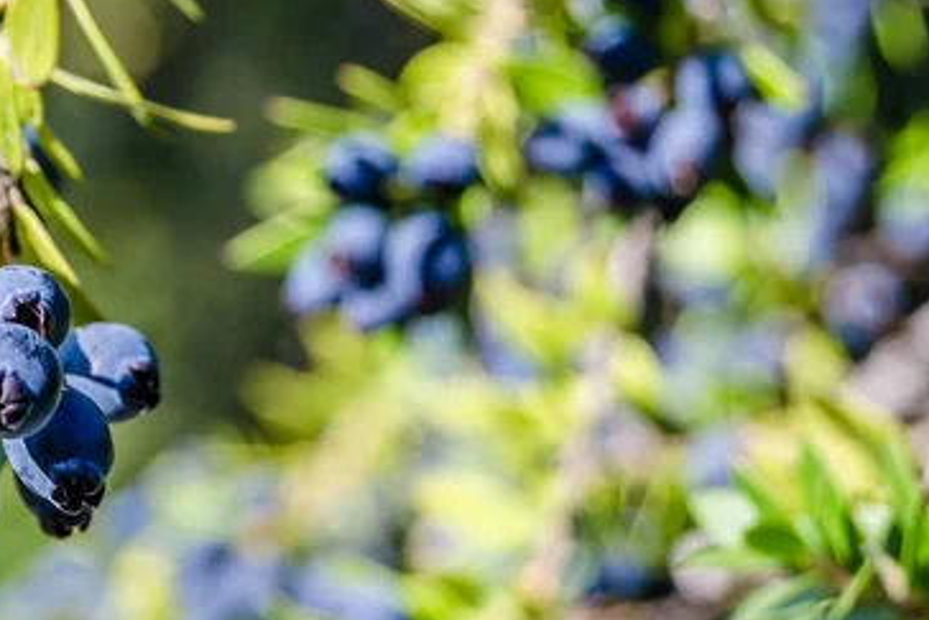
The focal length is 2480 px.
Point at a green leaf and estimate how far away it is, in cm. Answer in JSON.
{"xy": [151, 108], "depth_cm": 21.6}
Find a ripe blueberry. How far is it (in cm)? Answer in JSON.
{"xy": [67, 457], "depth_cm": 18.6}
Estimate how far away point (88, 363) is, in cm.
19.8
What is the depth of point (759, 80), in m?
0.260
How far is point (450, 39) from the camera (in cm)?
27.6
